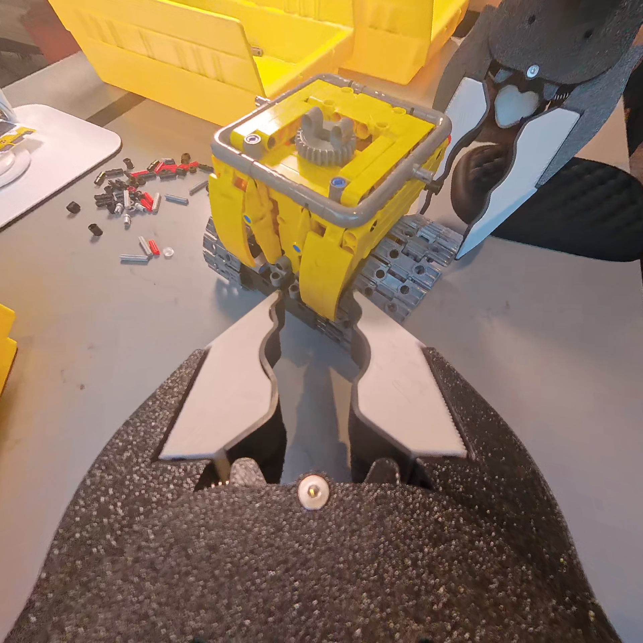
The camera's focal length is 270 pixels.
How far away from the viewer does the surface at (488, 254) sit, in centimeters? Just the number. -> 24.8
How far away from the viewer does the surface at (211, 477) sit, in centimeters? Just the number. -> 6.0
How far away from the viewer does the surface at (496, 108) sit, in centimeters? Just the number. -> 19.6
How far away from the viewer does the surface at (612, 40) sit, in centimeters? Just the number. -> 14.4
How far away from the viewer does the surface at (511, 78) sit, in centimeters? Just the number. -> 17.1
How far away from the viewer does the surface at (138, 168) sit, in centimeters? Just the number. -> 28.9
